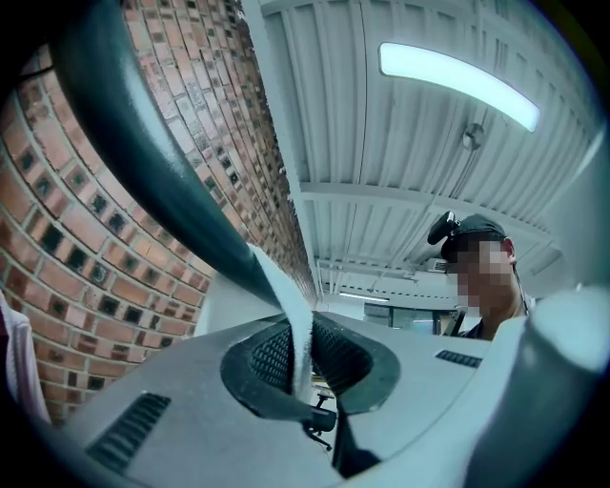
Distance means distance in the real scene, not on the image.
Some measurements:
Q: Can you estimate how far pixel (395, 307) is from pixel (295, 158)? Round it. Reply in plain English.
A: Around 461 cm, point to point.
Q: Length of the straight line joining pixel (359, 315) and pixel (297, 361)? Round it. Reply in plain English.
A: Straight line: 416 cm.
Q: When you look at this picture and think about how far things are from the camera, which would you say is nearer, pixel (295, 158) or pixel (269, 180)? Reply in plain English.
A: Pixel (269, 180) is closest.
Q: How far is it from pixel (269, 180) over to pixel (218, 160)? Round it. Reply in plain English.
A: Straight line: 39 cm.
Q: pixel (218, 160) further than 30 cm from cam
Return a boolean.
A: True
Q: What's the depth of pixel (359, 315) in this frame? Round it. Reply in plain English.
A: 348 cm from the camera.
